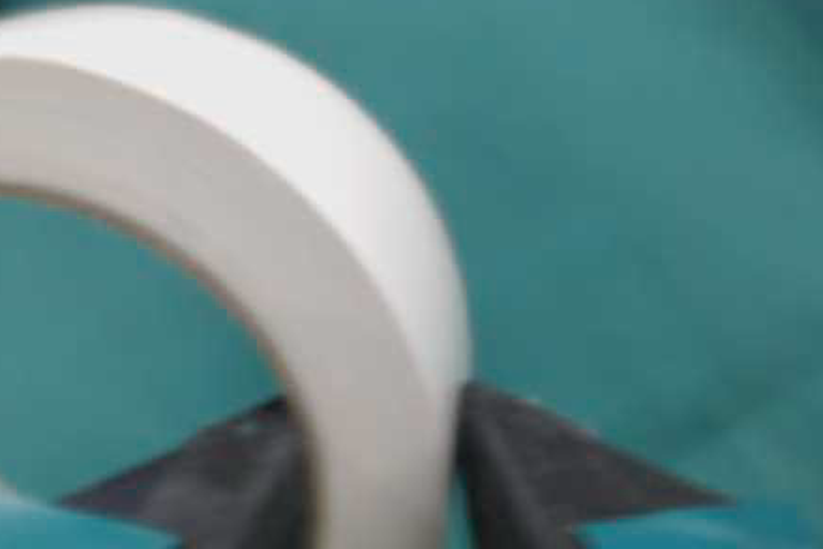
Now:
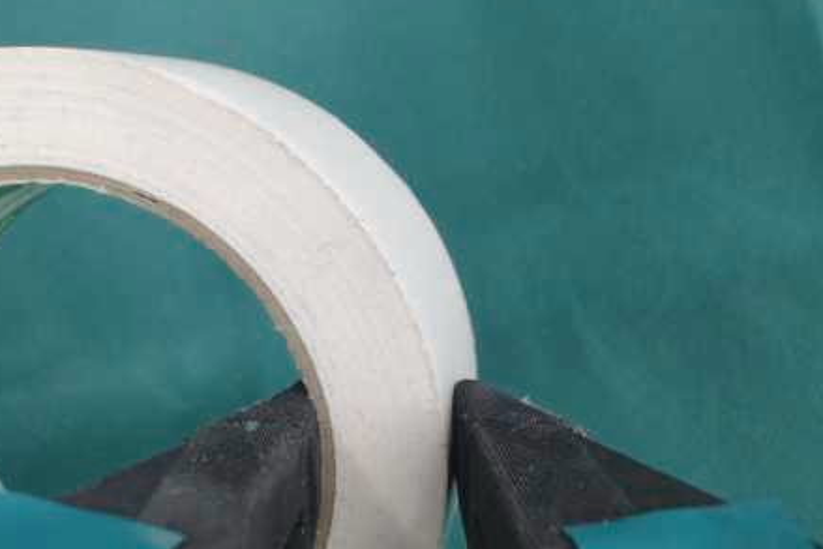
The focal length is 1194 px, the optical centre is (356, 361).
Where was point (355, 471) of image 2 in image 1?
moved
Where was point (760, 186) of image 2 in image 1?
out of view
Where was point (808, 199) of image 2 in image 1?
out of view
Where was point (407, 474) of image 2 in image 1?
moved
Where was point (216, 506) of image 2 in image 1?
on the gripper
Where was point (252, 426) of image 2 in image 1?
on the gripper
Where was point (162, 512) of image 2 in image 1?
on the gripper
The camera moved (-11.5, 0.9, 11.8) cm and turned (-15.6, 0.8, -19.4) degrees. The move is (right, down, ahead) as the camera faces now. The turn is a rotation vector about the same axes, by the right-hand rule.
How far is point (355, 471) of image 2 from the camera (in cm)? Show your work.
In image 1: it moved, so can't triangulate
Estimated depth ≈ 14.2 cm
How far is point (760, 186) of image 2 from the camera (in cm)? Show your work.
In image 1: out of view, so can't triangulate
Estimated depth ≈ 27.9 cm
